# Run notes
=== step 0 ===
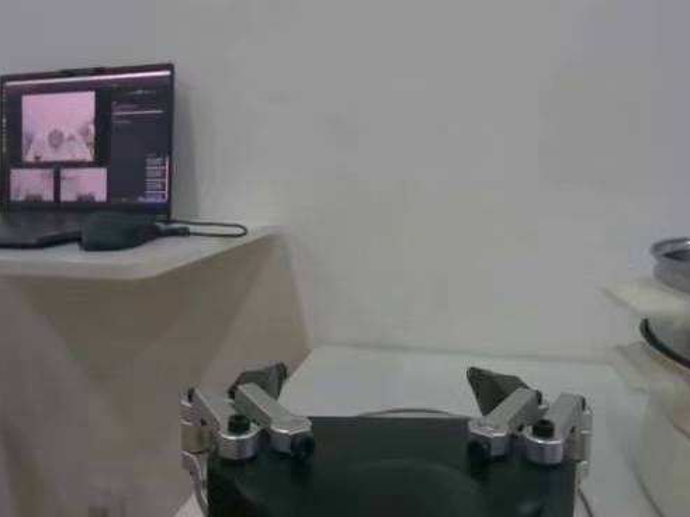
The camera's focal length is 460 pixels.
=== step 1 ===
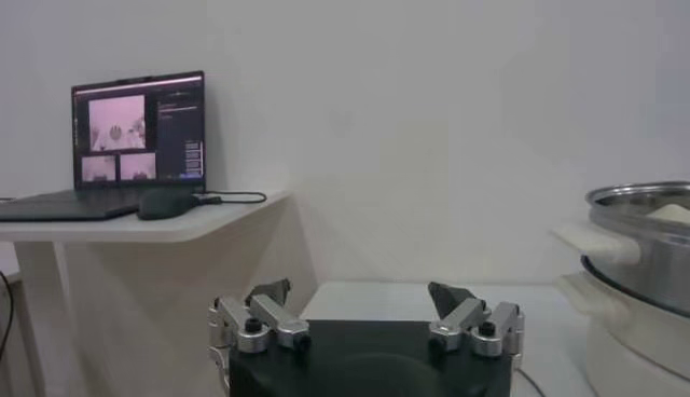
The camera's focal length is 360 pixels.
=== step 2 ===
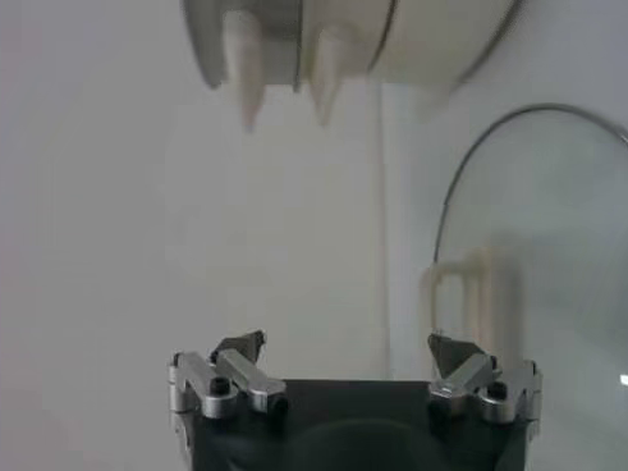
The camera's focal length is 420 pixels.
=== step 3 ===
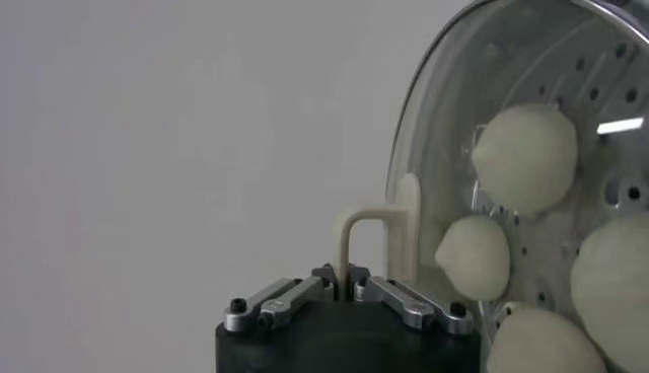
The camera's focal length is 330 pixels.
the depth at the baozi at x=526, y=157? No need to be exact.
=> I'd say 22 centimeters.
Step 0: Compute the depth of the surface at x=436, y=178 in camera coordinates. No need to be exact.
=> It's roughly 69 centimeters from the lens.
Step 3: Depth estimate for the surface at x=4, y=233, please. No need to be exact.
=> 50 centimeters, roughly.
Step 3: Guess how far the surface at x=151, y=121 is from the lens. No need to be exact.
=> It's 49 centimeters away.
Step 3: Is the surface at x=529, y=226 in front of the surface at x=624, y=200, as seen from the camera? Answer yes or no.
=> no
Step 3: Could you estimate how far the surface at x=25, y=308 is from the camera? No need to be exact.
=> I'd estimate 51 centimeters.
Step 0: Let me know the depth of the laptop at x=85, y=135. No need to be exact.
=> Depth: 79 centimeters.
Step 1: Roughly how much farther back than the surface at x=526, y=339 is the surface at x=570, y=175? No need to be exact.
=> Just about 13 centimeters.
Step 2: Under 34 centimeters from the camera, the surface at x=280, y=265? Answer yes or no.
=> no
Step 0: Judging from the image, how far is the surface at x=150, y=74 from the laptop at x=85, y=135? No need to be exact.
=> That's roughly 16 centimeters.
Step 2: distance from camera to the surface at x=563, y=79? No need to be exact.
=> It's roughly 24 centimeters from the lens.
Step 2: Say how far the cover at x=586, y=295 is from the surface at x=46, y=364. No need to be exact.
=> I'd say 64 centimeters.
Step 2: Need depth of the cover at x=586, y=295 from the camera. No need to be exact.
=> Roughly 22 centimeters from the viewpoint.
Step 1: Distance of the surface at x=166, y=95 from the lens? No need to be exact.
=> 76 centimeters from the camera.
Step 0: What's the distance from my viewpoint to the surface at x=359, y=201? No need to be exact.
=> Roughly 73 centimeters from the viewpoint.
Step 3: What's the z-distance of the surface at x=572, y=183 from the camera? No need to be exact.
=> That's 22 centimeters.
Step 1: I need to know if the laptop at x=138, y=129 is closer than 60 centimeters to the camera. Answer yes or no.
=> no
